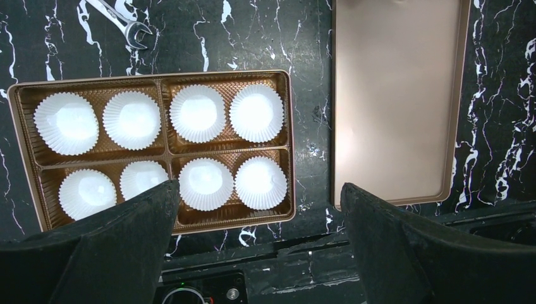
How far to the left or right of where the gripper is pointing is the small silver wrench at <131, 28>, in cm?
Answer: left: 16.8 centimetres
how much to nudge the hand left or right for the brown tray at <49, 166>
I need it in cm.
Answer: left: 25.5 centimetres
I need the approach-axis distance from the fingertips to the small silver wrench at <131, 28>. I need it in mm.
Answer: 266 millimetres
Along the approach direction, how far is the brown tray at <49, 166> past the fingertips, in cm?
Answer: 11.5 centimetres
